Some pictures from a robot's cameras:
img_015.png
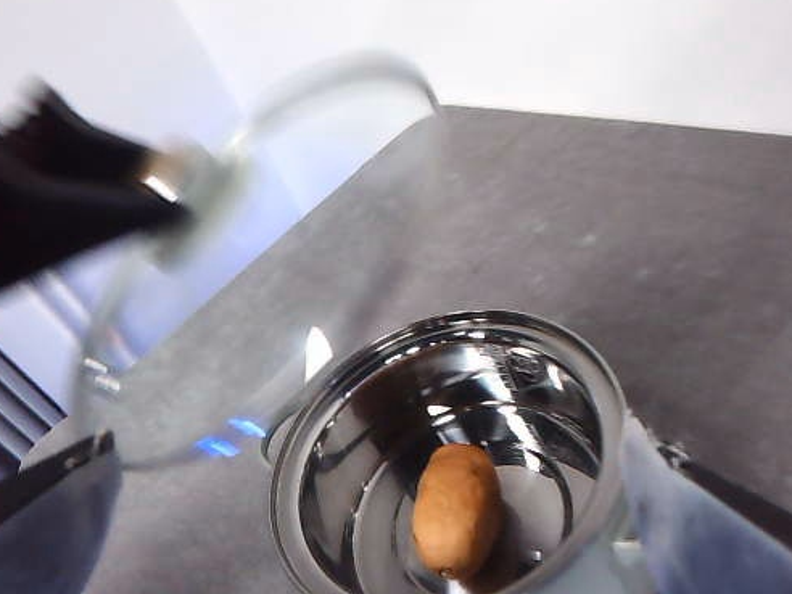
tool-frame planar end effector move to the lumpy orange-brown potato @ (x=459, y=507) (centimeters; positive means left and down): -5.3, 20.8
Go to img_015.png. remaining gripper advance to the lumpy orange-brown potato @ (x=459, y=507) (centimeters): 26.3
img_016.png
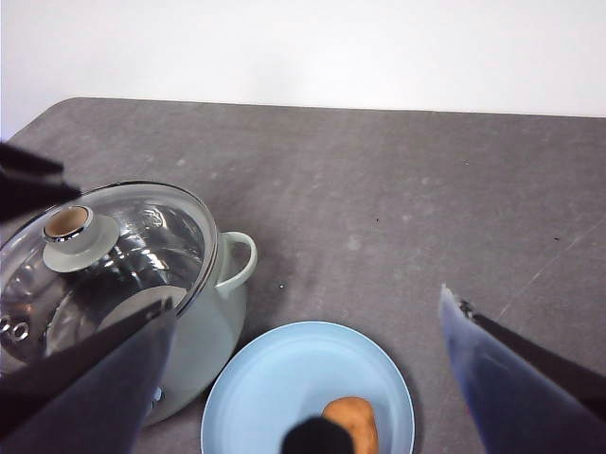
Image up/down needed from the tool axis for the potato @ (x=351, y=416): down
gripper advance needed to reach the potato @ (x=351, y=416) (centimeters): 16.7
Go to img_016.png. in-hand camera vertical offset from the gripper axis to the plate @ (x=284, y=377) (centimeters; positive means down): 24.1
